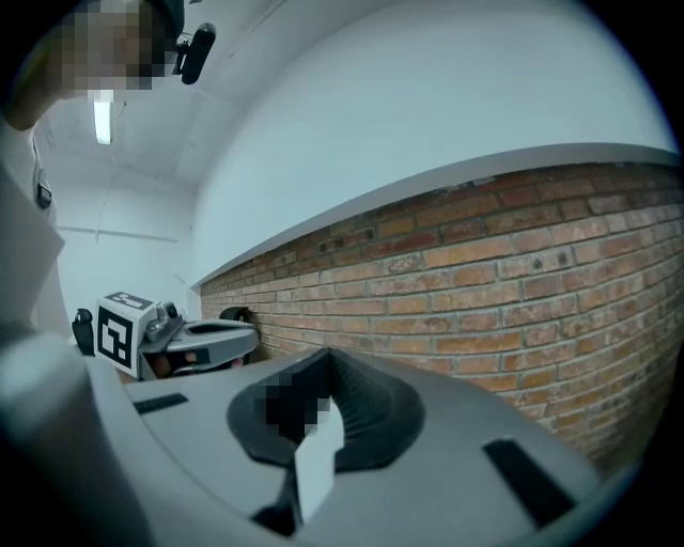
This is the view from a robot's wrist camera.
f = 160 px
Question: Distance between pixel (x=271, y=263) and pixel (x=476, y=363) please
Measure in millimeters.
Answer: 880 millimeters

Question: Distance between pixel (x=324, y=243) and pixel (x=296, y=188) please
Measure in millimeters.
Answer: 215 millimeters

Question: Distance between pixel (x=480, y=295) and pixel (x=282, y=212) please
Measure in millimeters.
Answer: 634 millimeters

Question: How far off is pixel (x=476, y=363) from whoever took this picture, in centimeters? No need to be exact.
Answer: 31 centimeters

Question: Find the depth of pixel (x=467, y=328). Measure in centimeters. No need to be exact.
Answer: 33 centimeters

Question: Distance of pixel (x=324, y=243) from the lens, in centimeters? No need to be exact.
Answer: 59 centimeters

